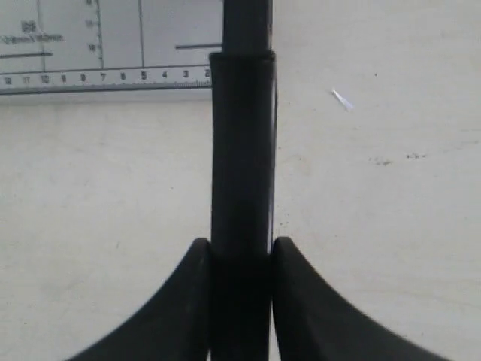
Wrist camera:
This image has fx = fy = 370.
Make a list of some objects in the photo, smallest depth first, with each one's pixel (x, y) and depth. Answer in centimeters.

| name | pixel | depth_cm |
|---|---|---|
| clear plastic ruler | [80, 47] | 18.0 |
| small white plastic scrap | [349, 106] | 19.9 |

